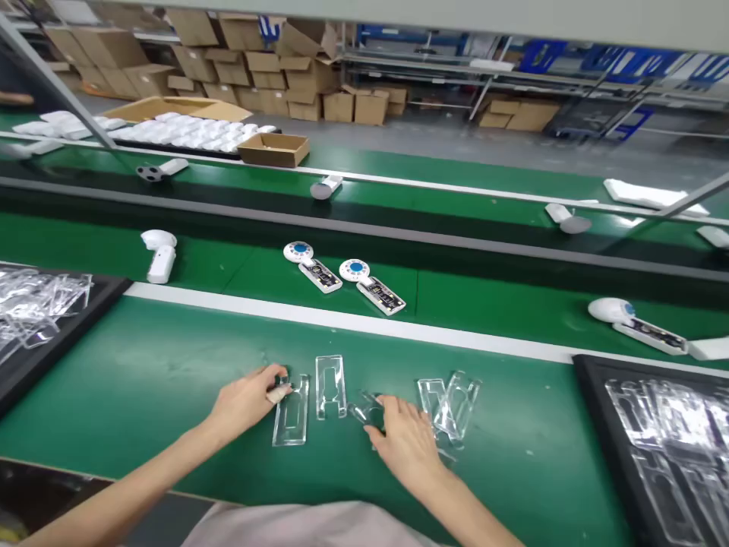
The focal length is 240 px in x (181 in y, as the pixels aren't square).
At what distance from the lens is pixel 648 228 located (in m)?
0.874

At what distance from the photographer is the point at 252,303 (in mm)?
486

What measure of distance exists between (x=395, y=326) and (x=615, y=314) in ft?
1.457

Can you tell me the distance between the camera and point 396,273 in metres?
0.567

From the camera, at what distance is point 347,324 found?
46.3cm

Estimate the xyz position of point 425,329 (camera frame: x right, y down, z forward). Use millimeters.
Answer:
(117, 145, 471)

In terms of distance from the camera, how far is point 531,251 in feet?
1.947

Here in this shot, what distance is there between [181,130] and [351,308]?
3.887ft

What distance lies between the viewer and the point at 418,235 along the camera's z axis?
1.978 feet

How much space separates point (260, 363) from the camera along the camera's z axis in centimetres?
40.1

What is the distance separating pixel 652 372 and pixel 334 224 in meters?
0.722

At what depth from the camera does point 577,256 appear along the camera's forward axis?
23.12 inches

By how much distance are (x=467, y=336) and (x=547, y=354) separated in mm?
145

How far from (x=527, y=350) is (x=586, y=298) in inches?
9.77

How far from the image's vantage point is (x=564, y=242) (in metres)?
0.845

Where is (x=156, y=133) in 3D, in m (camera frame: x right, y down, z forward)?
(-0.805, -0.718, 0.860)

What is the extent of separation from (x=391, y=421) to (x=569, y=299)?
0.511m

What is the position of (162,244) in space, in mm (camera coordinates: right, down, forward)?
(-446, -86, 501)
